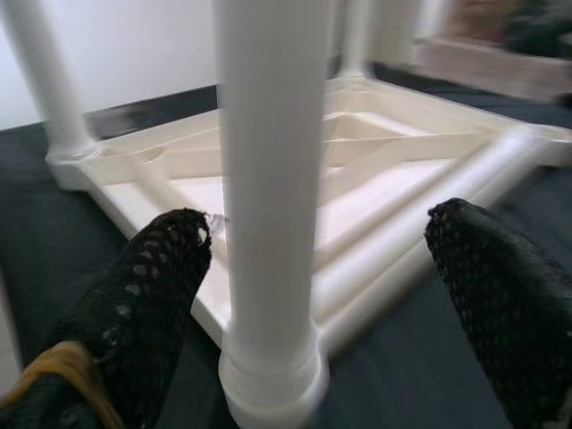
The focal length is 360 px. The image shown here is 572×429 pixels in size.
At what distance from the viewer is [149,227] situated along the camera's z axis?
84 millimetres

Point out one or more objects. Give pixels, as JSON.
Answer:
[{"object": "leg", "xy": [269, 179]}]

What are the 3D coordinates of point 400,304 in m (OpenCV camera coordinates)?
(0.069, 0.057, 0.221)

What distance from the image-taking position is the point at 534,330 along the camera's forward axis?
0.061m

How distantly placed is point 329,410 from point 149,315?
0.135 meters

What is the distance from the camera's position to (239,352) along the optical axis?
151 millimetres

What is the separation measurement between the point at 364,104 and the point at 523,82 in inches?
22.68

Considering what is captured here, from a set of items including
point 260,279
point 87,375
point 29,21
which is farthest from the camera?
point 29,21

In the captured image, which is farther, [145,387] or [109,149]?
[109,149]

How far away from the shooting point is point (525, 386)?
2.41 inches

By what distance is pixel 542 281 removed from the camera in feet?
0.204

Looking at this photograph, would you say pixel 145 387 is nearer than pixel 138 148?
Yes

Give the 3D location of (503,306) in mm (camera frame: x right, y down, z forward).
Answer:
(40, 18, 67)

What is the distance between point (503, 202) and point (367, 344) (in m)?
0.215

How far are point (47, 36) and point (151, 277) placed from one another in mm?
352

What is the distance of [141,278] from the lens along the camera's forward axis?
6.7 cm

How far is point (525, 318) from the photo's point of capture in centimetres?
6.2

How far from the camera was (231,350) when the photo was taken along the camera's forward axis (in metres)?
0.155
